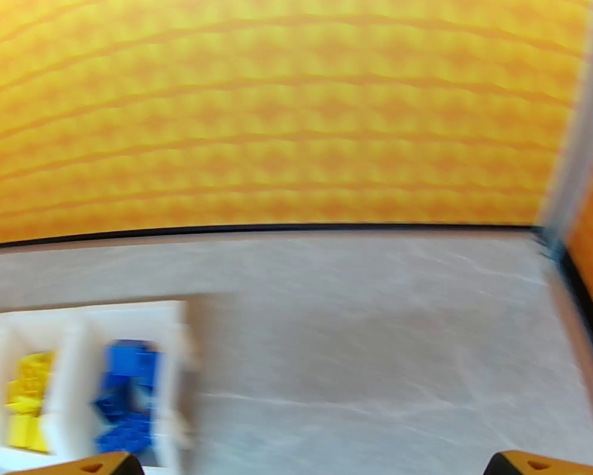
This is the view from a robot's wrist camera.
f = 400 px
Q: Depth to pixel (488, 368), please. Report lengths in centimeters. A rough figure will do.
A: Approx. 38 centimeters.
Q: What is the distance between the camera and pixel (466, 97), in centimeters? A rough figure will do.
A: Approx. 44 centimeters.
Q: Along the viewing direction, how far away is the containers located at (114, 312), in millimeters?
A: Approx. 373 millimeters.
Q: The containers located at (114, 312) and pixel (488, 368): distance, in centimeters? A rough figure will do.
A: Approx. 40 centimeters.
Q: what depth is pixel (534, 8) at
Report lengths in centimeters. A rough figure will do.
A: Approx. 35 centimeters.
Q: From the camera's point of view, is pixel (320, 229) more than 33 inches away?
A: No.
